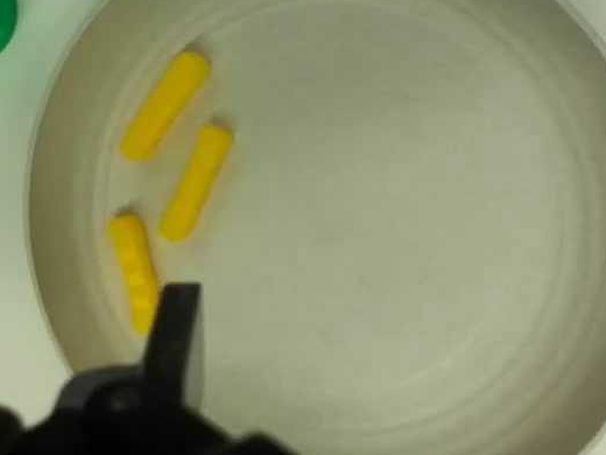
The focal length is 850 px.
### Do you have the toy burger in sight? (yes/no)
no

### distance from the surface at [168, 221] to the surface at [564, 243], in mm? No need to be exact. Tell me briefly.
Taking depth into account, the surface at [168, 221] and the surface at [564, 243] are 159 millimetres apart.

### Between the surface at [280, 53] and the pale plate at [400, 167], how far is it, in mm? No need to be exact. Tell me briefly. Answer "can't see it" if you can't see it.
The distance from the pale plate at [400, 167] to the surface at [280, 53] is 66 millimetres.

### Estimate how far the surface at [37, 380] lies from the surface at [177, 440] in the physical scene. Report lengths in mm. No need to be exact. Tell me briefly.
From the surface at [177, 440] to the surface at [37, 380] it is 333 millimetres.

